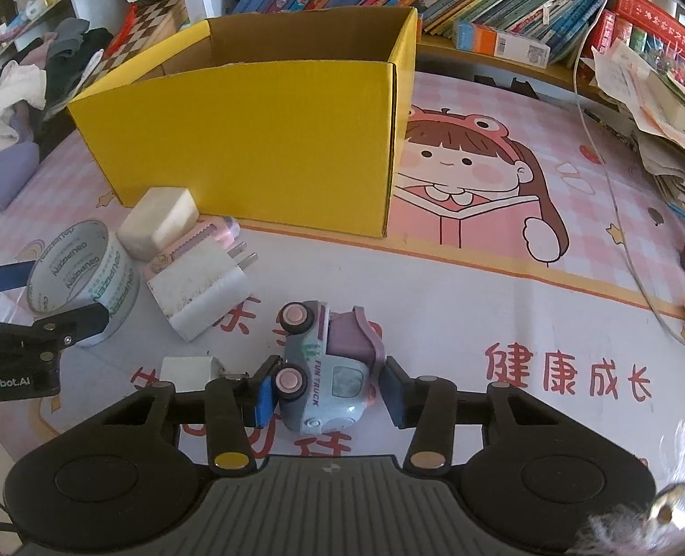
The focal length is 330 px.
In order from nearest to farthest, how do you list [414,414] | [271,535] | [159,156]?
[271,535], [414,414], [159,156]

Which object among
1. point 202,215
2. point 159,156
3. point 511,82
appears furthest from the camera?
point 511,82

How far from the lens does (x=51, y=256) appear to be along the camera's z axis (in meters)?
0.177

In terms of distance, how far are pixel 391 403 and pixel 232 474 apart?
6.4 centimetres

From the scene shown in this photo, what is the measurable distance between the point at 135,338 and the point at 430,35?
547mm

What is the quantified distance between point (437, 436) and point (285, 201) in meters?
0.174

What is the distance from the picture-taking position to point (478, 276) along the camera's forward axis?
0.647 ft

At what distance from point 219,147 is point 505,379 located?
0.209 metres

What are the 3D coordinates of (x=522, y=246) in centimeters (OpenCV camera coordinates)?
(12.8, -2.3, 21.1)

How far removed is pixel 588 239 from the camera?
21.4cm

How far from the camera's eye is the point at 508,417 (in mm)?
65

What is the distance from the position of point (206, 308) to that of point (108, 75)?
0.219m

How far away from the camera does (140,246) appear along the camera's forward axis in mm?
197

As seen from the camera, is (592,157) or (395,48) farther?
(592,157)

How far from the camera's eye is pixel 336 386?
11.6cm

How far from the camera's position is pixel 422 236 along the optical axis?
8.55 inches

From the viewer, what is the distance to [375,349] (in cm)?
12.4

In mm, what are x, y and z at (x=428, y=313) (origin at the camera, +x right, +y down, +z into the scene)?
(49, 20, 184)

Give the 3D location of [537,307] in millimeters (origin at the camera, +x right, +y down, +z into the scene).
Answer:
(123, 18, 182)

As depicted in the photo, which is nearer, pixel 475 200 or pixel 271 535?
pixel 271 535

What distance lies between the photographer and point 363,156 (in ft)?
0.541

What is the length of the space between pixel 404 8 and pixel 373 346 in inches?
12.13

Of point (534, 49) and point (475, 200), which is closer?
point (475, 200)
